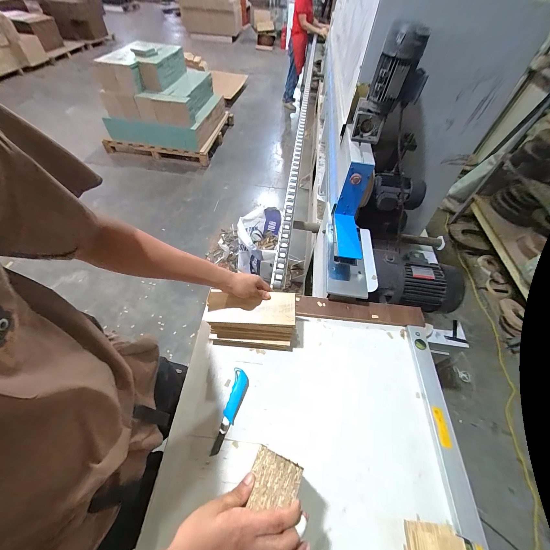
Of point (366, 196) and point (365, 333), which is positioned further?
point (366, 196)

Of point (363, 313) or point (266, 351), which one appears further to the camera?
point (363, 313)

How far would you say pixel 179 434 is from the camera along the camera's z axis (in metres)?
0.585

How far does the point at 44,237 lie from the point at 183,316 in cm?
140.0

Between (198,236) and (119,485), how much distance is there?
6.409ft

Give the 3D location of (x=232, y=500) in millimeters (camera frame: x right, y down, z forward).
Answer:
(-59, 310, 327)

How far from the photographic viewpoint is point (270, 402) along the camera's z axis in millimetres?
649

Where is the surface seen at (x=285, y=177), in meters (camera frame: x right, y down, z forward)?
(0.120, -1.115, 2.727)

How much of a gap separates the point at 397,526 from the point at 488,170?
104.07 inches

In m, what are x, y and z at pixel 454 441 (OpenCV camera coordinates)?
(0.443, 0.411, 0.589)

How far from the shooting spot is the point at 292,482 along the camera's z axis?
35.1 cm

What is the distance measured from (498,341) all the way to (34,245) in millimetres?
2288

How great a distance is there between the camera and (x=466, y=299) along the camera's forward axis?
1820mm

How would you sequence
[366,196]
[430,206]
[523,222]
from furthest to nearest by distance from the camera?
1. [523,222]
2. [430,206]
3. [366,196]

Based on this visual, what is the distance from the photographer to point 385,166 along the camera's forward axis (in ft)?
3.347

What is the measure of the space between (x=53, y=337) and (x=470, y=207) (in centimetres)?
284.6

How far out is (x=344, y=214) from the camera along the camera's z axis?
941 millimetres

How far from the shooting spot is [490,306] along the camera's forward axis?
1771 millimetres

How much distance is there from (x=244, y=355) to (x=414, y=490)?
20.00 inches

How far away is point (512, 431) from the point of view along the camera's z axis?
1264 millimetres

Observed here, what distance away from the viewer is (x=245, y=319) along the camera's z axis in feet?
2.066

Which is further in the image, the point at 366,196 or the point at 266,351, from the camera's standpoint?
the point at 366,196

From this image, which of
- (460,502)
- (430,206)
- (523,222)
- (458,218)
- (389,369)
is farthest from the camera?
(458,218)
